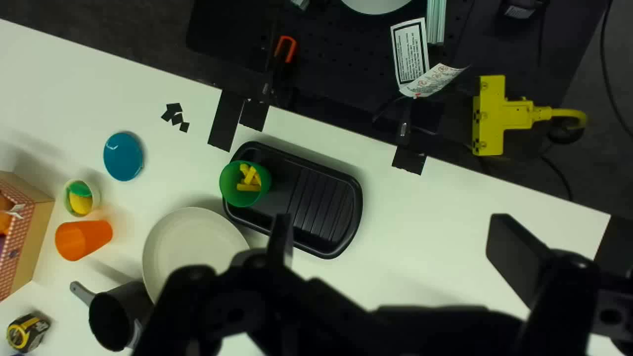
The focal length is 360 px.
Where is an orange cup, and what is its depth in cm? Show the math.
Position in the image: (82, 236)
Opposite edges: (82, 221), (85, 256)
Size in pixels = sqrt((85 - 82)**2 + (256 - 221)**2) = 35 px
True size ~ 6.9 cm
Distance from the camera = focal length * true size / size in pixels = 360 * 6.9 / 35 = 71.0 cm
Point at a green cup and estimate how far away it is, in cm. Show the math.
Position in the image: (240, 199)
Opposite edges: (220, 176), (267, 192)
Size in pixels = sqrt((267 - 220)**2 + (192 - 176)**2) = 50 px
True size ~ 8.6 cm
Distance from the camera = focal length * true size / size in pixels = 360 * 8.6 / 50 = 61.9 cm
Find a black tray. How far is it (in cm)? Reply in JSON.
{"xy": [315, 193], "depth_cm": 64.2}
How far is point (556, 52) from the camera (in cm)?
49.4
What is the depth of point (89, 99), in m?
0.76
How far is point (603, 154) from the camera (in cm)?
120.2
